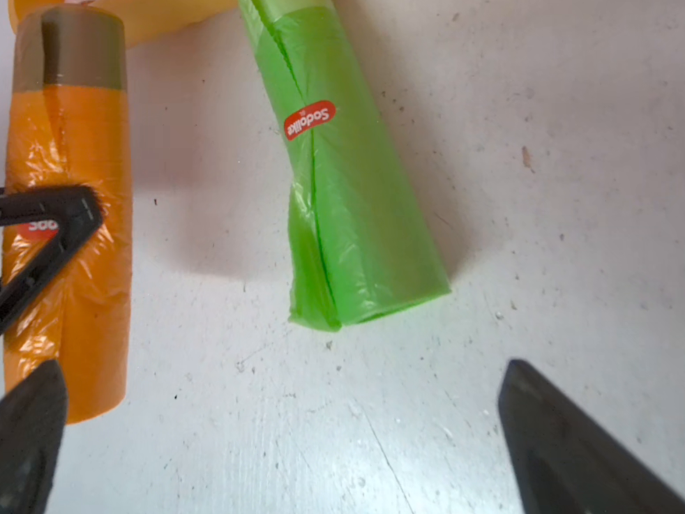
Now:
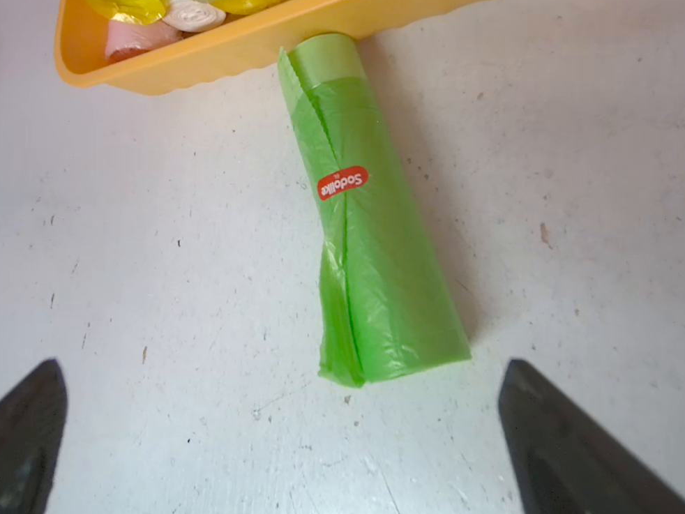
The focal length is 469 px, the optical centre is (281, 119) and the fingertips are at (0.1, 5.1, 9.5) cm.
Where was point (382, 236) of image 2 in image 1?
[351, 172]
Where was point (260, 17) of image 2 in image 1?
out of view
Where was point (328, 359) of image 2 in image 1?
[299, 304]
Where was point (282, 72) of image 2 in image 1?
[242, 8]
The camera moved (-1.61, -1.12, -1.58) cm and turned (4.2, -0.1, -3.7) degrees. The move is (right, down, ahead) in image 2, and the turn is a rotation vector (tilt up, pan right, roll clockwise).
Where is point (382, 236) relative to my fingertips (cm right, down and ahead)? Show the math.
In image 1: (351, 172)
Lens distortion: small
Without the rotation = (351, 172) rotated by (-4.2, 0.1, 3.7) degrees = (348, 212)
Disparity in x = 348 - 382 = -34 px
Pixels from centre = 348 - 281 = 67 px
Depth = (focal length * move right - pixels from centre * move ahead) / disparity = (469 * (-1.61) - 67 * (-1.58)) / (-34) = (-755.09 - (-105.86)) / (-34) = -649.23 / (-34) = 19.1 cm
Right of the camera ≈ 4.1 cm
Down from the camera ≈ 4.4 cm
From the fingertips = (right, down, depth) - fingertips = (4.1, 4.4, 19.1) - (0.1, 5.1, 9.5) = (4.0, -0.7, 9.6) cm
Between the fingers? no
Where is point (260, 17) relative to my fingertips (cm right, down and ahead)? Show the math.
In image 1: out of view, so can't triangulate
Estimated depth ≈ 21.9 cm
Right of the camera ≈ -1.0 cm
Down from the camera ≈ -4.4 cm
From the fingertips = (right, down, depth) - fingertips = (-1.0, -4.4, 21.9) - (0.1, 5.1, 9.5) = (-1.1, -9.5, 12.4) cm
Between the fingers? no
